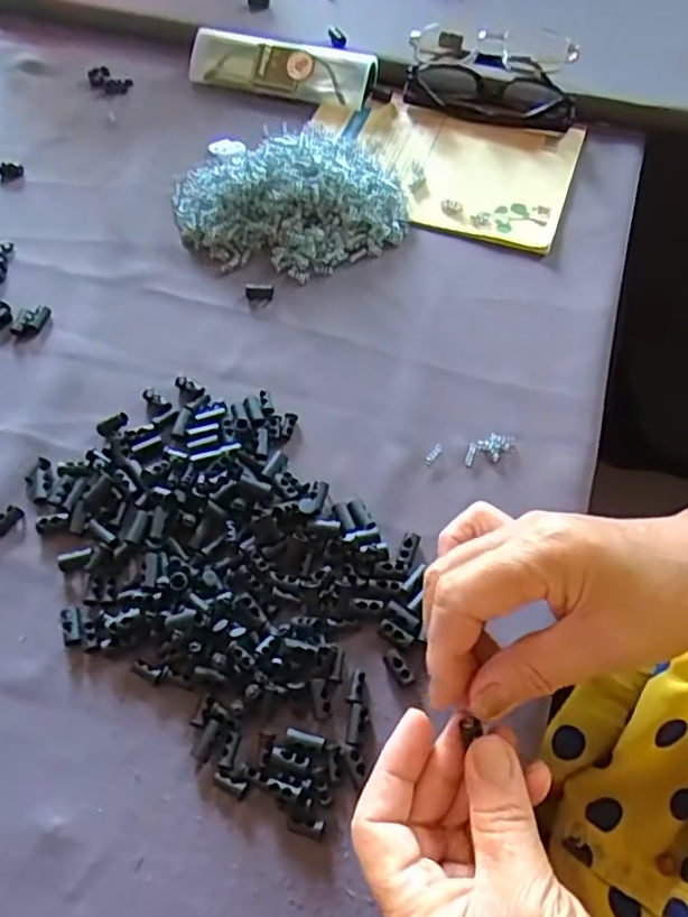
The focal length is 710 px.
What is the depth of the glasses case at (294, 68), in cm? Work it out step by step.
Edge pixels: (191, 52), (376, 84)
Real size ≈ 15.2 cm
Size in the image = sqrt((376 - 191)^2 + (84 - 52)^2) = 188 px
Depth = focal length * real size / size in the image = 710 * 15.2 / 188 = 57.4 cm
